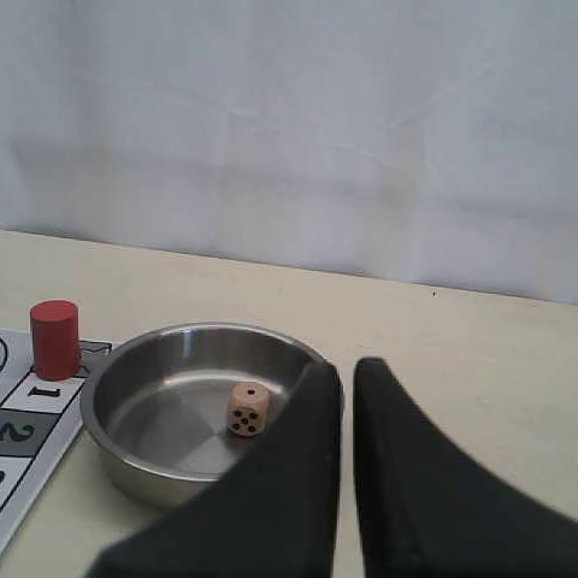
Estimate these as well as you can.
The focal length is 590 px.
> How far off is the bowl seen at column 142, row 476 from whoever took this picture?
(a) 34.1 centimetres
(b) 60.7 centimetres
(a)
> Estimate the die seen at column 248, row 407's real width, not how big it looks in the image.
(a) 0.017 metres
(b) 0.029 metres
(b)
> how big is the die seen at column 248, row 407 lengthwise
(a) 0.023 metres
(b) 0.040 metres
(b)
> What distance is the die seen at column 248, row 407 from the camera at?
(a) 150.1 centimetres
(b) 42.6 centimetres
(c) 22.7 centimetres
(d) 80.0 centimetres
(b)
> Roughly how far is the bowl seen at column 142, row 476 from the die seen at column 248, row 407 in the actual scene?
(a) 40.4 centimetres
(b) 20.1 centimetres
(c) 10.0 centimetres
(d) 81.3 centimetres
(c)
